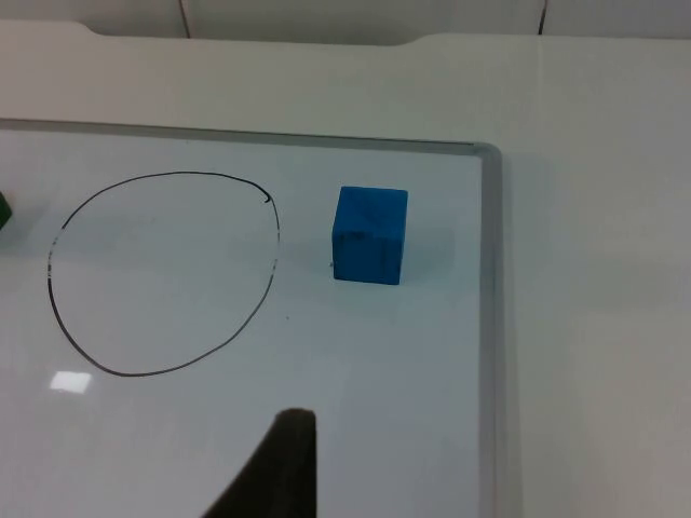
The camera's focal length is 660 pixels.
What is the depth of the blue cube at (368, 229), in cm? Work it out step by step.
Actual size ~ 6.8 cm
Edges: (364, 282), (373, 188)
Apparent size = sqrt((373 - 364)**2 + (282 - 188)**2) = 94 px
Depth = focal length * actual size / apparent size = 660 * 6.8 / 94 = 47.7 cm
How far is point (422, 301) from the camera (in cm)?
46.7
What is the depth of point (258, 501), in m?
0.086
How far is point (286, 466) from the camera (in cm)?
9.4
